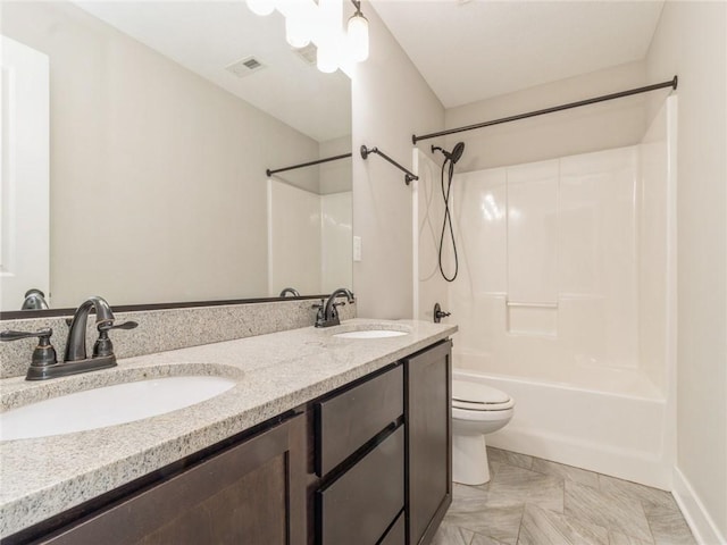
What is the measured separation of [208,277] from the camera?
112 centimetres

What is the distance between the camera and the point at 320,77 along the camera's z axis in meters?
1.61

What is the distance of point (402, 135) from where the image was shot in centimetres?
229

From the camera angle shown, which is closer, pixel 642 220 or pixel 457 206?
pixel 642 220

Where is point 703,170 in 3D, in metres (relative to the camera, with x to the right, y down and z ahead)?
(1.36, -0.41, 1.46)

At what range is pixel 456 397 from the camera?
185cm

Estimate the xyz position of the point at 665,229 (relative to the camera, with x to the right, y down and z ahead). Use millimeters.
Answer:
(1596, -225, 1931)

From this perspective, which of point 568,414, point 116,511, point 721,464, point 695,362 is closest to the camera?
point 116,511

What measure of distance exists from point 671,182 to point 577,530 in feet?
5.46

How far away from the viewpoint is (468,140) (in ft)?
9.86

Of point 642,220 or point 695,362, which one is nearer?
point 695,362

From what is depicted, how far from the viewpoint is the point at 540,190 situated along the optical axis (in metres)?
2.71

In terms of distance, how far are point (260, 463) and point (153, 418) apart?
0.57 feet

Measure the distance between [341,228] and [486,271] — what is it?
1616mm

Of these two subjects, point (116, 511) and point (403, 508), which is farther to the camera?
point (403, 508)

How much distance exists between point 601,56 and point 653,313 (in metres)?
1.70

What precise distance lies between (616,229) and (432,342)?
195cm

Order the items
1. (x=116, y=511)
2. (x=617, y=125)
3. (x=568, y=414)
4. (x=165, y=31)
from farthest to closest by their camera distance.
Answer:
1. (x=617, y=125)
2. (x=568, y=414)
3. (x=165, y=31)
4. (x=116, y=511)

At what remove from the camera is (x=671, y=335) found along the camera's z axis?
5.86ft

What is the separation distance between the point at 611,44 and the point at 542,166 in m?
0.80

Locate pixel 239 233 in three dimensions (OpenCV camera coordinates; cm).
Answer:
(-42, -13, 122)

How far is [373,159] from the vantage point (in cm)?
194

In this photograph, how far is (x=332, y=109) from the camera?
5.44ft
